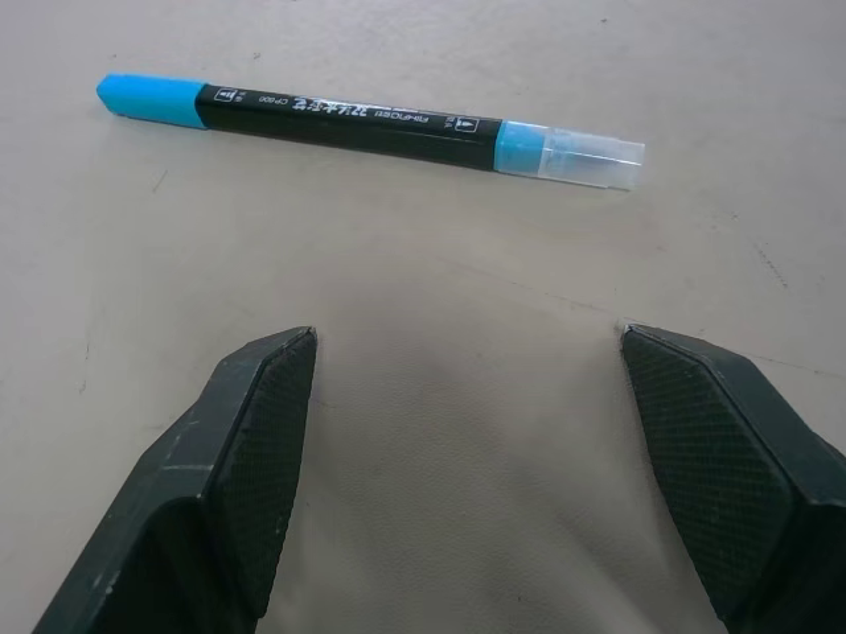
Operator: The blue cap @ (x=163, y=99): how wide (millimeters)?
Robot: 11 mm
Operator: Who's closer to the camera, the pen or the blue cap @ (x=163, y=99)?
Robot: the pen
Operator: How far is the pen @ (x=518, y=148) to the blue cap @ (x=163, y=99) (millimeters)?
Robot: 96 mm
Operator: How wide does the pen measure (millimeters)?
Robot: 11 mm
